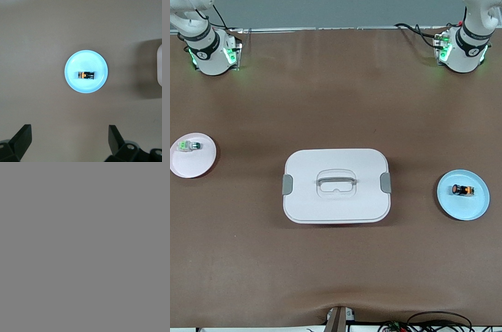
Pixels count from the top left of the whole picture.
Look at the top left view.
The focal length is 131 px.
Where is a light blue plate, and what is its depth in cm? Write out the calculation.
Location: (86, 57)
Endpoints: (64, 71), (107, 71)
Span in pixels = 107 - 64 = 43 px
Actual span ≈ 18.7 cm
Depth = focal length · actual span / span in pixels = 131 · 18.7 / 43 = 57.0 cm
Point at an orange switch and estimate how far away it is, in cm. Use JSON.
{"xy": [86, 75], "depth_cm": 55.1}
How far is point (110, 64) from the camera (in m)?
0.57
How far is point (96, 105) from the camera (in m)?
0.61
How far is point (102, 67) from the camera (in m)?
0.57
